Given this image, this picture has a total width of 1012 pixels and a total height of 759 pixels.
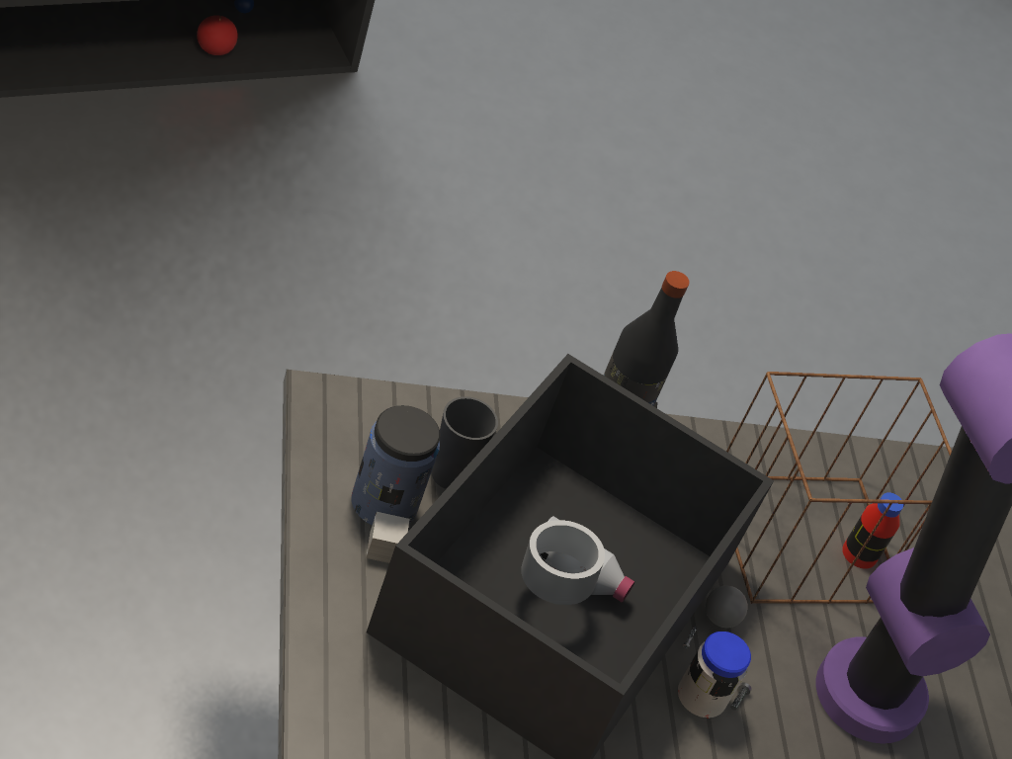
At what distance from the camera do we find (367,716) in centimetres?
217.5

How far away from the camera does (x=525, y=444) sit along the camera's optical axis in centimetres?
242.8

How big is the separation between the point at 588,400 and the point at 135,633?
0.93 m

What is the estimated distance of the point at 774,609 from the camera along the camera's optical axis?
2431 millimetres

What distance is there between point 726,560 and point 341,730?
547 millimetres

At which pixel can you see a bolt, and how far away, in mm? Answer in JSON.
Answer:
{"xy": [741, 694], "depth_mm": 2314}

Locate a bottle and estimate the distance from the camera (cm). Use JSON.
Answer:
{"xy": [879, 535], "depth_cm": 246.4}

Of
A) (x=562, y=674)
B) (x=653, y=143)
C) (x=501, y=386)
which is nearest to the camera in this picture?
(x=562, y=674)

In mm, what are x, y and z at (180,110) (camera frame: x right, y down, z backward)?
(-640, -530, -3781)

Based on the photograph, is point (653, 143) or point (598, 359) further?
point (653, 143)

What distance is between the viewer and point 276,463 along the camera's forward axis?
3.25 metres

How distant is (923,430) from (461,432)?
5.030 feet

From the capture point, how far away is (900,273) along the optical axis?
13.112ft

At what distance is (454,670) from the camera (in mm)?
2205

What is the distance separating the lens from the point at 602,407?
240.9 cm

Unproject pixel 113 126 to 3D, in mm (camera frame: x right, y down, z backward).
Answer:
(-757, -488, -3702)

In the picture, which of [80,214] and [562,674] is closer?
[562,674]

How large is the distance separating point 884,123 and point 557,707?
2.52m

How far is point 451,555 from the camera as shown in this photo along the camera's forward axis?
235.6 centimetres
